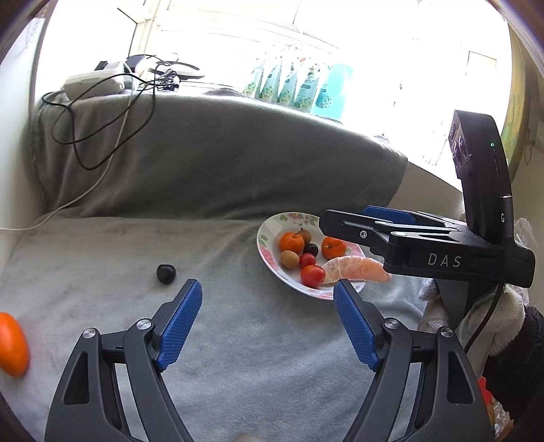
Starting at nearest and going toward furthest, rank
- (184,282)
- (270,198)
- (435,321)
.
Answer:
(435,321), (184,282), (270,198)

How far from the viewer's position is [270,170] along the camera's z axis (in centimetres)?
35.8

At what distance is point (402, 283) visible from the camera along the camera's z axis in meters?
0.324

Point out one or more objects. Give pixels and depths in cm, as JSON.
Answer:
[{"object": "dark fruit", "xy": [166, 274], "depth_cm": 22.3}]

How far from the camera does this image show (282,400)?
0.490ft

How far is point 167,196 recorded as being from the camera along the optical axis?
323mm

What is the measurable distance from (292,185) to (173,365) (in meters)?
0.346

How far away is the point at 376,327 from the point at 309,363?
0.161 meters

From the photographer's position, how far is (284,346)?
0.202 metres

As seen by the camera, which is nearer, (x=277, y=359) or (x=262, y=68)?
(x=277, y=359)

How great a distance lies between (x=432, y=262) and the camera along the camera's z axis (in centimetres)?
7.6

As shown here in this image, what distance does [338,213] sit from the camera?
0.138m

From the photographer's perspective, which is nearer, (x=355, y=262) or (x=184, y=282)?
(x=184, y=282)

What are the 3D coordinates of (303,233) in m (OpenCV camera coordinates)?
(0.056, 0.011, 0.335)

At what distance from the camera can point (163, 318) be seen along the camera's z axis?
7.7cm

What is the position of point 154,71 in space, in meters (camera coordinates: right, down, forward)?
(-0.369, -0.503, 0.465)

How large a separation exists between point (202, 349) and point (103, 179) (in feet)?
1.024

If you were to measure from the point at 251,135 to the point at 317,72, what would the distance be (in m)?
0.521
